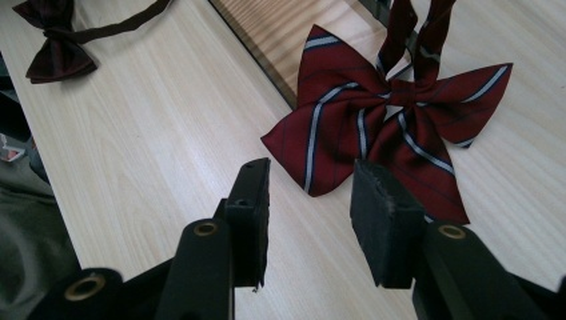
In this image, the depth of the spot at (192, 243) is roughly 65 mm.
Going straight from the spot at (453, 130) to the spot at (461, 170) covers 31 mm.
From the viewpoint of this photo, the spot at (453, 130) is 192 mm away.
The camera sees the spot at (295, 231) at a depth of 219 mm.
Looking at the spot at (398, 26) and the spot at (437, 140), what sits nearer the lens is the spot at (398, 26).
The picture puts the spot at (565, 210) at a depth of 184 mm.
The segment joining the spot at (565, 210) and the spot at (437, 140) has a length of 88 mm.
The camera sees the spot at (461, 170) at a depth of 203 mm.
